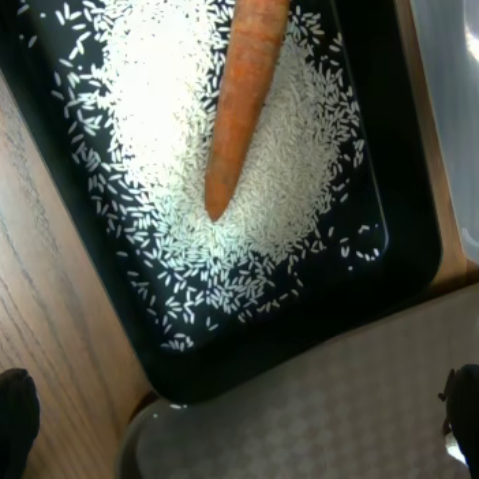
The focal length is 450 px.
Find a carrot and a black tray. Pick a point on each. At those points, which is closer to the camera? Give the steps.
Carrot: at (258, 23), depth ≈ 21.5 cm
Black tray: at (355, 292), depth ≈ 29.5 cm
Depths: 21.5 < 29.5
Closer: carrot
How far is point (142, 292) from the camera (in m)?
0.258
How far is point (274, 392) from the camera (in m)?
0.304
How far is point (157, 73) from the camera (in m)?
0.232
